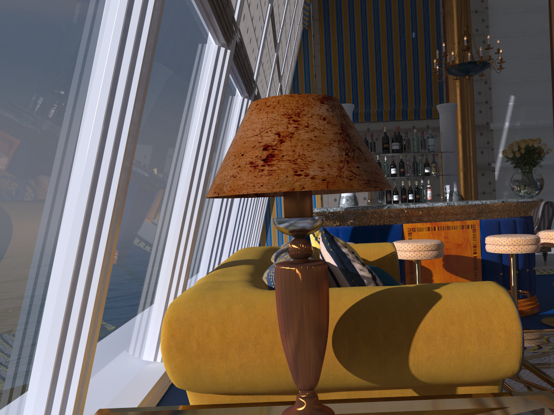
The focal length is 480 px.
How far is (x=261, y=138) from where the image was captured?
102cm

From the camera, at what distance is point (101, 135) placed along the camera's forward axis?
1.67 metres

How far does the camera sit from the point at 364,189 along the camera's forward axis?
50.8 inches

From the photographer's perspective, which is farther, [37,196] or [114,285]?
[114,285]

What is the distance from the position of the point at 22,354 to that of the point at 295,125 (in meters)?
20.8

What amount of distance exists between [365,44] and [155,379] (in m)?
9.30

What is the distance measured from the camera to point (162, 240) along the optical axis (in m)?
20.0

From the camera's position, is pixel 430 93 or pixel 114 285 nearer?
pixel 430 93

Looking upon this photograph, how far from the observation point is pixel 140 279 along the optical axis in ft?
65.1

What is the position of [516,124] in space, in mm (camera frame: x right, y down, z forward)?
(5005, -1938, 10487)

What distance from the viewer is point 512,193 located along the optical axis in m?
10.5

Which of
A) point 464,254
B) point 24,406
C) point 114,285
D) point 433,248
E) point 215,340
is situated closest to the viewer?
point 215,340

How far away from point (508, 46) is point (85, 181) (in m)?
11.0

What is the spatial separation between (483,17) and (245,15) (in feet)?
29.3

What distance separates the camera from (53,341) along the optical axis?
1.68 metres

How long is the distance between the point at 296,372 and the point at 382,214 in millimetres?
3006

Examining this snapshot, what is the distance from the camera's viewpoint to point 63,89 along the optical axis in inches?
760

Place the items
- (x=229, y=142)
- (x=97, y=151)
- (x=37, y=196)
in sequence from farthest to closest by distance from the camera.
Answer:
(x=37, y=196), (x=229, y=142), (x=97, y=151)

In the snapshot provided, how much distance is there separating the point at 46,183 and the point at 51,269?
10.8ft

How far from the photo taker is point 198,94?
2618mm

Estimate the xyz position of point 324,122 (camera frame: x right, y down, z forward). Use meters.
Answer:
(0.08, -0.19, 1.03)

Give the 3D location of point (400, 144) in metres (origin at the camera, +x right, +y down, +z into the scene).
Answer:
(1.25, -0.75, 5.31)

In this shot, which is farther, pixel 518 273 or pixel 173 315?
pixel 518 273
